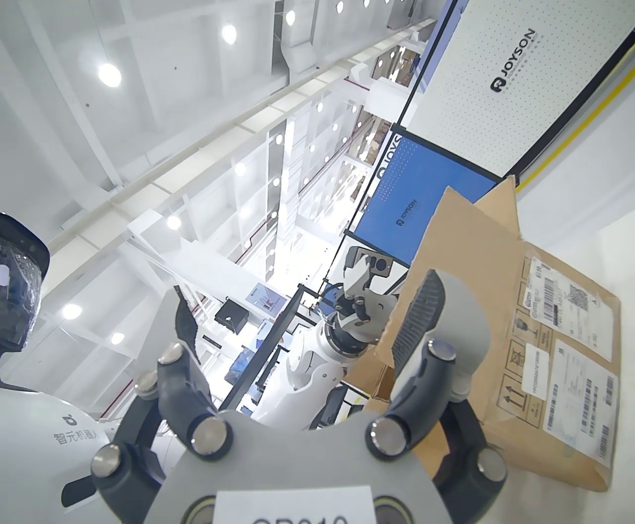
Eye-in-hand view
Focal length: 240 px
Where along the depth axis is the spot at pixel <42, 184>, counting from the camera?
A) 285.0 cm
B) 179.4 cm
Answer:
A) 285.0 cm
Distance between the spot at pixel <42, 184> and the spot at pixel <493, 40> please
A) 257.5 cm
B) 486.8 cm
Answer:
B) 486.8 cm
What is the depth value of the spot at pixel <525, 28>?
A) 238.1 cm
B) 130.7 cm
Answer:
B) 130.7 cm
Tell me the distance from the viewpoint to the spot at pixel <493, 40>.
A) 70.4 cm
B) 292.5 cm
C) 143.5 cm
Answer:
C) 143.5 cm
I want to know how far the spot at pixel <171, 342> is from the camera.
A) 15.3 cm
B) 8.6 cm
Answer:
B) 8.6 cm
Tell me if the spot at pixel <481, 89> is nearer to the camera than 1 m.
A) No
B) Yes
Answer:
A) No
